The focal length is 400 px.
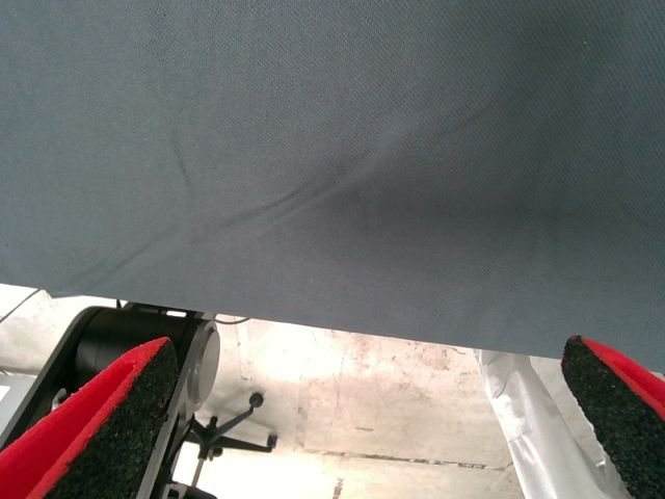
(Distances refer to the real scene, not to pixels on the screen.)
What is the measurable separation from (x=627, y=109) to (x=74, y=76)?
8.04 inches

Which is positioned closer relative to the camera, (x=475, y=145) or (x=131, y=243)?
(x=475, y=145)

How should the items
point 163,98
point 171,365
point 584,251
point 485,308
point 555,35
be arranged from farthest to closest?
1. point 485,308
2. point 584,251
3. point 163,98
4. point 555,35
5. point 171,365

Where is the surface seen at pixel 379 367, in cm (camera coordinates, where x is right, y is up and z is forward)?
(20.3, -50.5, 183.4)

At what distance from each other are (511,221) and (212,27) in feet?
0.466

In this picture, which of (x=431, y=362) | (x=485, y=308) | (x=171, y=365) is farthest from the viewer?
(x=431, y=362)

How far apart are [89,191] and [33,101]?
4.1 centimetres

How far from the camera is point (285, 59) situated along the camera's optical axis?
0.461 ft

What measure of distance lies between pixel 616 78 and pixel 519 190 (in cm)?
5.0

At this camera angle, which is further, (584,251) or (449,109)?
(584,251)

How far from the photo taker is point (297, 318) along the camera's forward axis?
22.7cm

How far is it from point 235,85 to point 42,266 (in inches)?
6.00

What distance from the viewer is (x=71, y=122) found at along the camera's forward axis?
0.524ft

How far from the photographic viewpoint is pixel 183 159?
168 millimetres

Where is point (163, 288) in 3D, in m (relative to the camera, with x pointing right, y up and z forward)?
(-0.093, -0.017, 0.217)

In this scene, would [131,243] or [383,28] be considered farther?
[131,243]

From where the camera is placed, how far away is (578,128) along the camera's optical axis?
0.149m

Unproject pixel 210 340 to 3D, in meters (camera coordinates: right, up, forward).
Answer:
(-0.171, -0.114, 0.547)

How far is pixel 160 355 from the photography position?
0.288 feet

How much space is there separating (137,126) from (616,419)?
0.178 m

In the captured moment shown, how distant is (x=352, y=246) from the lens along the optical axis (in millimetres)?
192

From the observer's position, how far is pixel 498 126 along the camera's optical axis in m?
0.151

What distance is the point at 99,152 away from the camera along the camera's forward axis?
16.7cm
